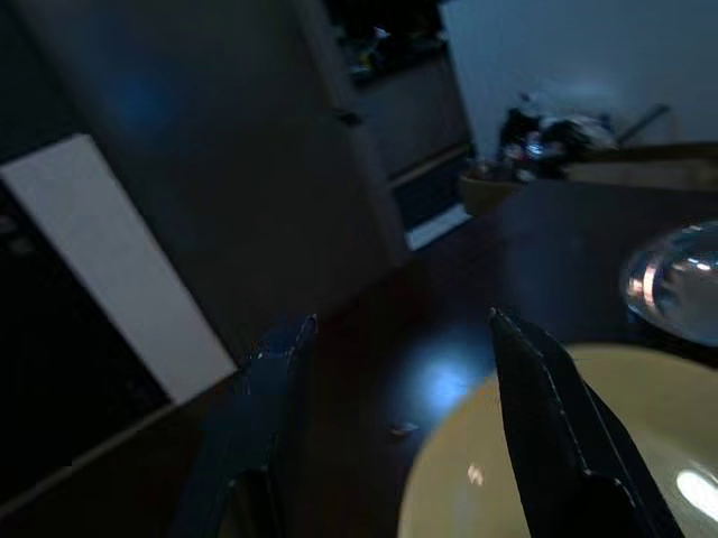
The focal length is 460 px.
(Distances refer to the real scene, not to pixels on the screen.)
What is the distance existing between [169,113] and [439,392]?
75.3 centimetres

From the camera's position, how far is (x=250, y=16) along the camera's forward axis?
866 mm

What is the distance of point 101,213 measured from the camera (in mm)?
857

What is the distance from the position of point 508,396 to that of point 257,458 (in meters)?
0.055

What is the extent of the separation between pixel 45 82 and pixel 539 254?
88.9 centimetres

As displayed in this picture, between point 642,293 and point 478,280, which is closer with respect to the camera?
point 642,293

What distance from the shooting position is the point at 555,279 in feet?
1.584

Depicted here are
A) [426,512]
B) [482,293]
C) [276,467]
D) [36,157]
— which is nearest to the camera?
[276,467]

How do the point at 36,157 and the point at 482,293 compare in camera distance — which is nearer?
the point at 482,293

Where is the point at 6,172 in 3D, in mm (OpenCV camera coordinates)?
(-634, -170, 807)

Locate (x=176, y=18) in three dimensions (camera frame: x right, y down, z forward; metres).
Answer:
(-0.344, -0.461, 0.839)

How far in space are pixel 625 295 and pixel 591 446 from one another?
31.9 centimetres

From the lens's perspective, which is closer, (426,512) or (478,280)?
(426,512)

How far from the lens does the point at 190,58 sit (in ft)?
2.812

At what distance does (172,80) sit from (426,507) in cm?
88.3

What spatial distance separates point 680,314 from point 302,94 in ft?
2.614

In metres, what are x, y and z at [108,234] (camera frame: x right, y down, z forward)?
(-0.485, -0.062, 0.866)

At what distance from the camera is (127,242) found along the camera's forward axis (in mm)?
877

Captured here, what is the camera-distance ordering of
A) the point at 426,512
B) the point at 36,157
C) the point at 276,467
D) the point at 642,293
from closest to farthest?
the point at 276,467
the point at 426,512
the point at 642,293
the point at 36,157

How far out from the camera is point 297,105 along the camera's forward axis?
0.932 metres

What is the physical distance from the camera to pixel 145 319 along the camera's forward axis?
911 mm

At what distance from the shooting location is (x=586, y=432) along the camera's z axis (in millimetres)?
69

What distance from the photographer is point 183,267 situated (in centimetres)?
92.9
